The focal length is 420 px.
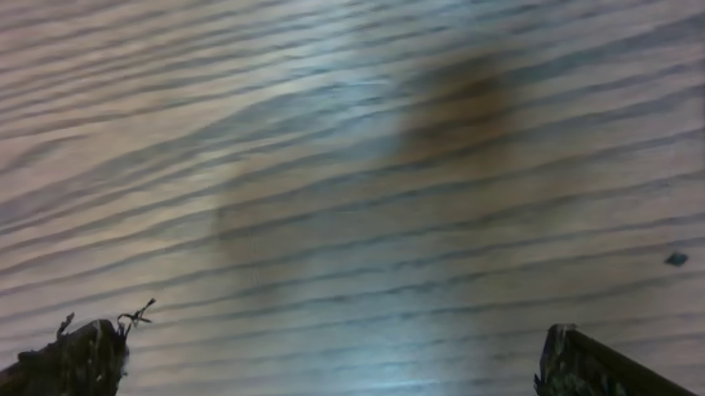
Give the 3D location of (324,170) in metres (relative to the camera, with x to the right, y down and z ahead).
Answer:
(-0.008, -0.008, 0.126)

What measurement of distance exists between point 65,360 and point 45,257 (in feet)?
0.338

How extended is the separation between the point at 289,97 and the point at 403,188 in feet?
0.140

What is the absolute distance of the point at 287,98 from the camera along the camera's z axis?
0.399 feet

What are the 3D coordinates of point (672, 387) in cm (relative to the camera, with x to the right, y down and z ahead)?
(5.0, 3.0, 6.7)

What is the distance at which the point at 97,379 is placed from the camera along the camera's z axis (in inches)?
3.17

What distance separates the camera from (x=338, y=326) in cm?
14.2

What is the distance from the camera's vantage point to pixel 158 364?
15.9cm

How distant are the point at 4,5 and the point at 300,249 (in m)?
0.120

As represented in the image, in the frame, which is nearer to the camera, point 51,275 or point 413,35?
point 413,35

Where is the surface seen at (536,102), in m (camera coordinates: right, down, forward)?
(0.049, -0.026, 0.112)

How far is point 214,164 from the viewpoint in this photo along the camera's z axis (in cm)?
13.1

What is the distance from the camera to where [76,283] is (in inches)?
6.03

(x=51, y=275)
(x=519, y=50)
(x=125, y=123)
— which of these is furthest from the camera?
(x=51, y=275)

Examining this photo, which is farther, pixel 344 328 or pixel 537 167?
pixel 344 328

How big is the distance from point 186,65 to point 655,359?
0.166 metres

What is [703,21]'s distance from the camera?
10.2cm

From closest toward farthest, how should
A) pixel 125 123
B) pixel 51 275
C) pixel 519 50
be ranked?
1. pixel 519 50
2. pixel 125 123
3. pixel 51 275

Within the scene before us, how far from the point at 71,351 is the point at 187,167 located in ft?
0.229

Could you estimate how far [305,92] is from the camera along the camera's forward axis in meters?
0.120

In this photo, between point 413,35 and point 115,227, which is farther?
point 115,227

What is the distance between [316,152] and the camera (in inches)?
4.93

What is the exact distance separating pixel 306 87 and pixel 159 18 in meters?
0.048
